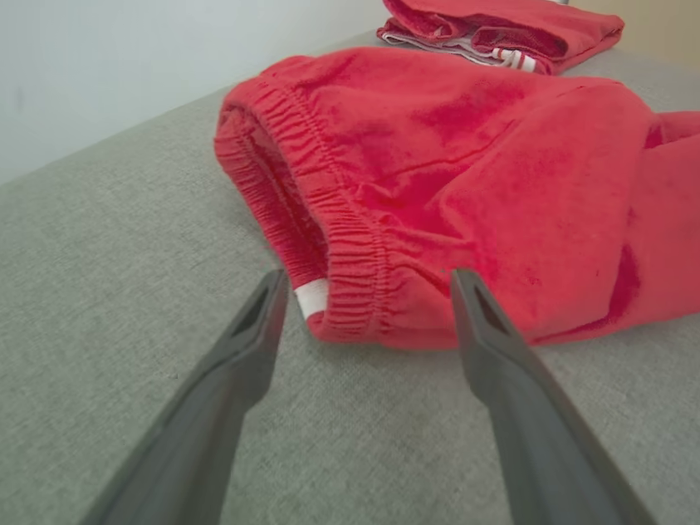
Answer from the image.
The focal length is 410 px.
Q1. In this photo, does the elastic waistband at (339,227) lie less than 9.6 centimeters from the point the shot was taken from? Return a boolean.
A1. False

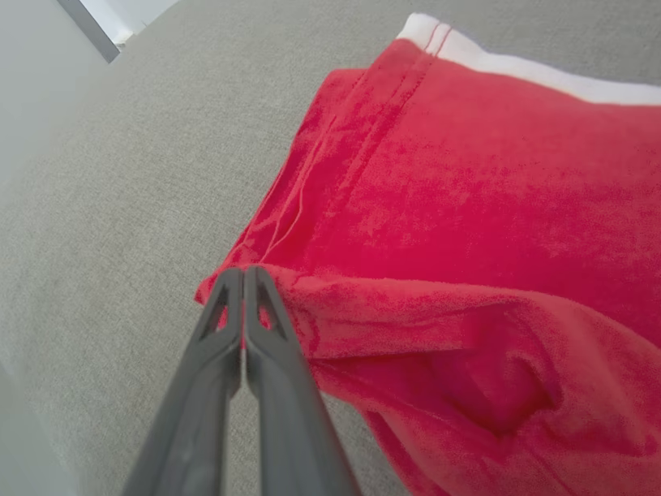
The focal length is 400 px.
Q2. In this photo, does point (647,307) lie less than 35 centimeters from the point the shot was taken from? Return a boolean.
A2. True

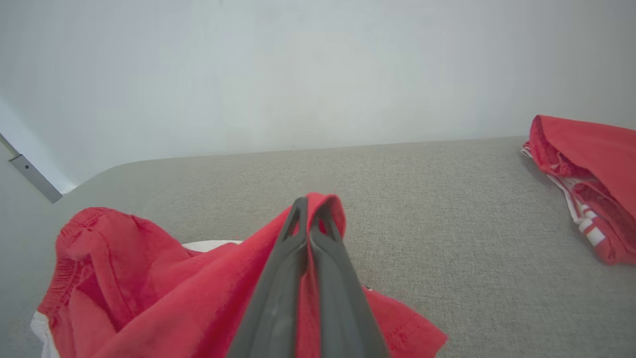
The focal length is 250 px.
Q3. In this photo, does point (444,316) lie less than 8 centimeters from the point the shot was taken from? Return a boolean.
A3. False

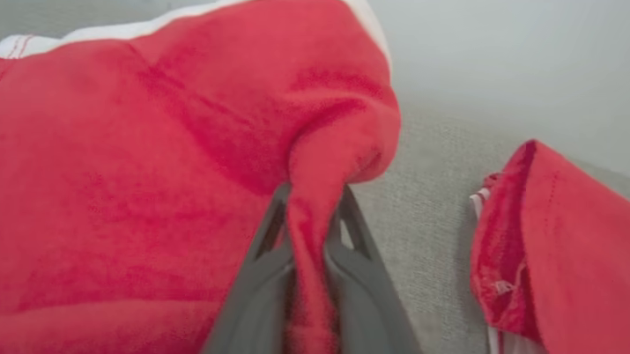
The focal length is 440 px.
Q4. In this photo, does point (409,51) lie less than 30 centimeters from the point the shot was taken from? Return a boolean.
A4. False

